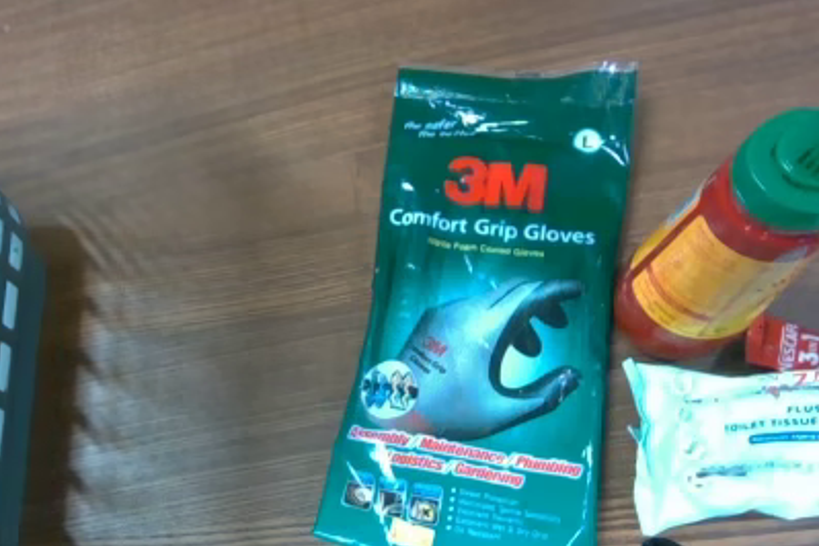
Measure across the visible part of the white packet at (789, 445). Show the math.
True size ~ 6.6 cm
Edges: (785, 372), (794, 518)
Size in the image = sqrt((794 - 785)**2 + (518 - 372)**2) = 146 px
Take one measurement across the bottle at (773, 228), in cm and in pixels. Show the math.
True size ~ 4.7 cm
Edges: (715, 170), (807, 262)
Size in the image = sqrt((807 - 715)**2 + (262 - 170)**2) = 130 px
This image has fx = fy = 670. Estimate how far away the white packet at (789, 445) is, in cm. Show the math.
Distance = focal length * true size / size in the image = 670 * 6.6 / 146 = 30.3 cm
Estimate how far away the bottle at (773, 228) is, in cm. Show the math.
Distance = focal length * true size / size in the image = 670 * 4.7 / 130 = 24.2 cm
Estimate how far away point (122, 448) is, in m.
0.392
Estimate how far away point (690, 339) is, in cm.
31.0
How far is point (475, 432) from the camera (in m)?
0.339
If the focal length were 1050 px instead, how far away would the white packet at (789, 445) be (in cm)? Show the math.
Distance = focal length * true size / size in the image = 1050 * 6.6 / 146 = 47.5 cm
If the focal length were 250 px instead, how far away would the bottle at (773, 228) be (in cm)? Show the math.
Distance = focal length * true size / size in the image = 250 * 4.7 / 130 = 9.0 cm
